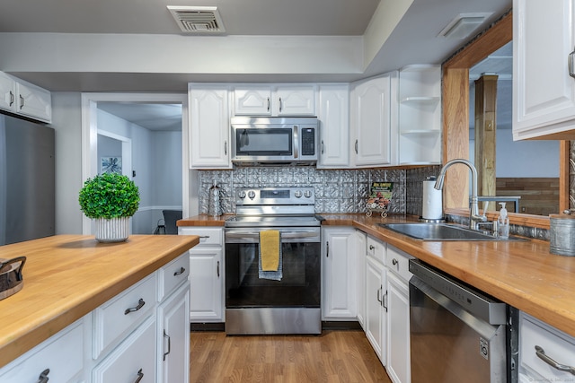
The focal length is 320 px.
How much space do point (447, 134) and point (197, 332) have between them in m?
2.48

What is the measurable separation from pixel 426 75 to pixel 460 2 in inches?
38.1

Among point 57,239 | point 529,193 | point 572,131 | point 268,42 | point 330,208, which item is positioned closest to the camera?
point 572,131

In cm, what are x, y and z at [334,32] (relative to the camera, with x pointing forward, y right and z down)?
(254, 37, -125)

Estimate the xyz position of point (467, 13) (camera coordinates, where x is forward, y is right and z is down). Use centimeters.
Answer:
(169, 94, -93)

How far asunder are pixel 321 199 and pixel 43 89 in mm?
2744

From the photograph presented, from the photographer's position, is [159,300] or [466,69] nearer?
[159,300]

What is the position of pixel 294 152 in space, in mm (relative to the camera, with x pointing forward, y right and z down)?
(2725, 57, -326)

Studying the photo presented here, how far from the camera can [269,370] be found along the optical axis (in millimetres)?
2045

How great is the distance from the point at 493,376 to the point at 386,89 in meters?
2.13

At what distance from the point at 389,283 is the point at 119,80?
265 cm

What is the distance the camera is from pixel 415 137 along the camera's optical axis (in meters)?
2.55

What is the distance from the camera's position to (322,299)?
8.48ft

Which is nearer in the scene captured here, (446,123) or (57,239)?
(57,239)

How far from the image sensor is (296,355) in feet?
7.32

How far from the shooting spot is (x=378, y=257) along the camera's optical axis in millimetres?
2045

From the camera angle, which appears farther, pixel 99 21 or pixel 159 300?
pixel 99 21

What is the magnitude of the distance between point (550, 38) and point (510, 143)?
5.75m

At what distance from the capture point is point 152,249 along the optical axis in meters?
1.29

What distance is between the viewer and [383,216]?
110 inches

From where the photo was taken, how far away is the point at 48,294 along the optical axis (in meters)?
0.74

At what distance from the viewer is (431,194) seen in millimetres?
2275

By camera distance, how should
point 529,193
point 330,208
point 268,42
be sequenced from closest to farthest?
point 268,42 < point 330,208 < point 529,193
